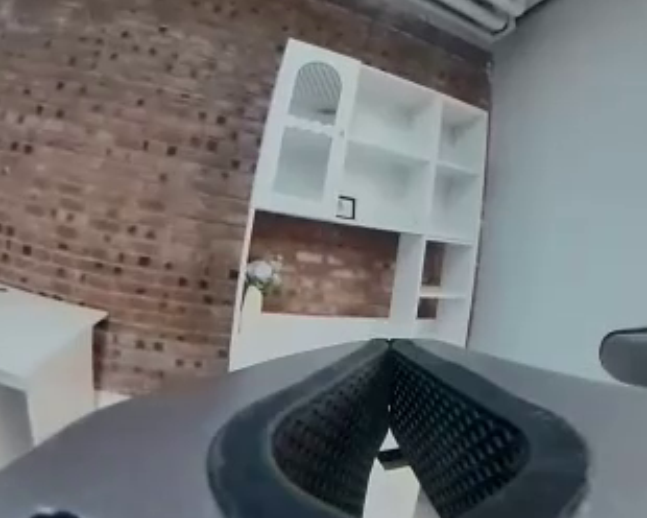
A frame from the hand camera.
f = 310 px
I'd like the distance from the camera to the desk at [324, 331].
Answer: Depth: 140.9 centimeters.
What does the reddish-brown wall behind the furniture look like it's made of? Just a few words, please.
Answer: brick
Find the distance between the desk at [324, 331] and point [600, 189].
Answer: I'd say 138.8 centimeters.
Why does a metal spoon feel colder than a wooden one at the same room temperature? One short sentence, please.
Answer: Metal conducts heat away from your hand faster than wood does.
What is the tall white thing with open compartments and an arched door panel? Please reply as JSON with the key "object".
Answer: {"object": "shelving cabinet"}
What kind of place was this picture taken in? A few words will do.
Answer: an indoor room
